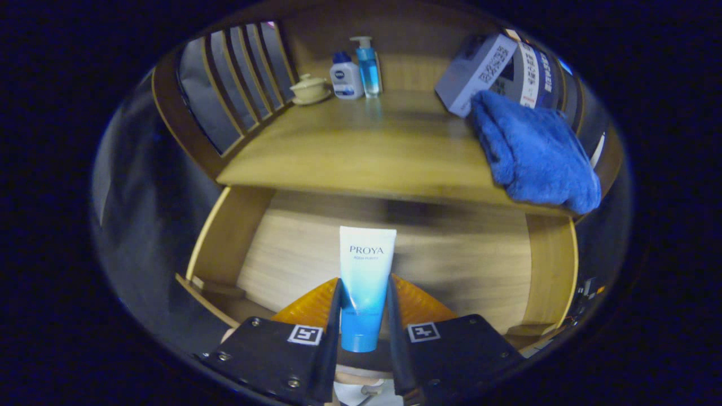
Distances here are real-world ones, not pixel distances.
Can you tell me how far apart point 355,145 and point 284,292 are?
26.5 centimetres

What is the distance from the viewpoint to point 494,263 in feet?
0.692

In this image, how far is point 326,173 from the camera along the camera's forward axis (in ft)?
0.632

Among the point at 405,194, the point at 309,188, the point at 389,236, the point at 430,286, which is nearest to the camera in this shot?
the point at 389,236

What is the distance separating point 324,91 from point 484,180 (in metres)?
0.379

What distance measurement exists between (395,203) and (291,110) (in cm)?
32.2

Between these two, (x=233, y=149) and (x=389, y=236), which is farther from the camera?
(x=233, y=149)

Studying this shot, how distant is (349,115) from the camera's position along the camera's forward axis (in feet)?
0.896

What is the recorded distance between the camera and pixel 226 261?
227 mm

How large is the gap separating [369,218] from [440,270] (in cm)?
13.8

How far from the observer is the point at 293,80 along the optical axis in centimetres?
32.5

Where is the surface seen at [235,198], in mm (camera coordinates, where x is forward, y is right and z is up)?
(240, -207, 22)

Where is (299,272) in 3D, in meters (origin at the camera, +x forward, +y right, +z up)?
(0.253, -0.101, -0.108)

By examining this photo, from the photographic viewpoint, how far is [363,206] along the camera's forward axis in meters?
0.297

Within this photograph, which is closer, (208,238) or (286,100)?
(208,238)

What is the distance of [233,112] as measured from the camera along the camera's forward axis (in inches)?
8.10

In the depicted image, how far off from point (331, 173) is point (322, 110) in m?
0.216

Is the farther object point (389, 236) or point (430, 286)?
point (430, 286)

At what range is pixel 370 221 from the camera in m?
0.281

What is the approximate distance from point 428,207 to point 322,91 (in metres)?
0.355

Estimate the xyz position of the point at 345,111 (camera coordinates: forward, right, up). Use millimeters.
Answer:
(287, -37, 205)

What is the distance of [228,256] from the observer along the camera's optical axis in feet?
0.761

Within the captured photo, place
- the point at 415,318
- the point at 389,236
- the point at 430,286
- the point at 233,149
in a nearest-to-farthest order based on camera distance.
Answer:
the point at 415,318, the point at 389,236, the point at 430,286, the point at 233,149
